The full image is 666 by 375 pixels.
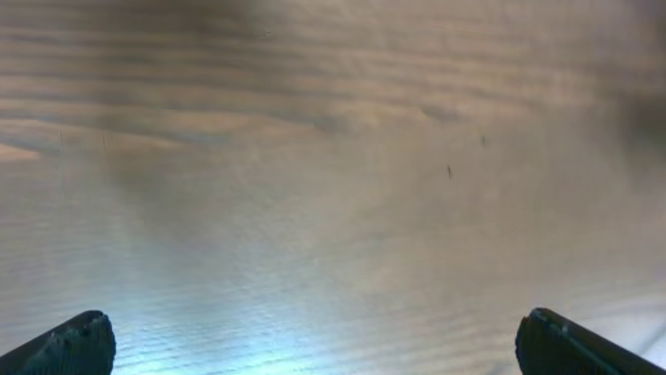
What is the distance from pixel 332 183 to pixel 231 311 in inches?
4.01

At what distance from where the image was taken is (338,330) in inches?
11.11

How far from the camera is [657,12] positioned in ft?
1.308

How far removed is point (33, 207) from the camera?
22.8 centimetres

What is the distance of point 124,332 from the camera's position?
0.789 feet

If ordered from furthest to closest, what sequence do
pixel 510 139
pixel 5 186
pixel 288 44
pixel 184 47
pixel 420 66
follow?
pixel 510 139, pixel 420 66, pixel 288 44, pixel 184 47, pixel 5 186

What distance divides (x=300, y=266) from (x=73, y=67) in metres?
0.177

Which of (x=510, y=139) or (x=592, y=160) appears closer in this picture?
(x=510, y=139)

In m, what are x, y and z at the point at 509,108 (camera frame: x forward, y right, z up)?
(0.337, 0.136, 0.061)

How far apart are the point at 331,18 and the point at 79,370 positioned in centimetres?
26.3

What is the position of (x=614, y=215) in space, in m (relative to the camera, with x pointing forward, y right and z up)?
(0.368, 0.235, -0.023)

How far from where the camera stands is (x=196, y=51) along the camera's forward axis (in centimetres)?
26.1

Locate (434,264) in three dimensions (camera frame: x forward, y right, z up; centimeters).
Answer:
(30.8, 7.1, -5.4)

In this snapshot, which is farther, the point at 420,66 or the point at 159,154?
the point at 420,66

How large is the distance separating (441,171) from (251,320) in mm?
166

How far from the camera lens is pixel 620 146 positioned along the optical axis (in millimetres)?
374

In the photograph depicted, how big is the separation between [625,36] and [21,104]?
46.3cm

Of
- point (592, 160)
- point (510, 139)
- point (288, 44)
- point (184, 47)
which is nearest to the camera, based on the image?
point (184, 47)

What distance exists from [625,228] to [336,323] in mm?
266

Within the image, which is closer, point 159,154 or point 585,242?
point 159,154

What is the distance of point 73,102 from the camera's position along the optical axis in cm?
23.8

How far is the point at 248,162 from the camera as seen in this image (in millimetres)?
269

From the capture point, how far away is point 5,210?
8.83 inches
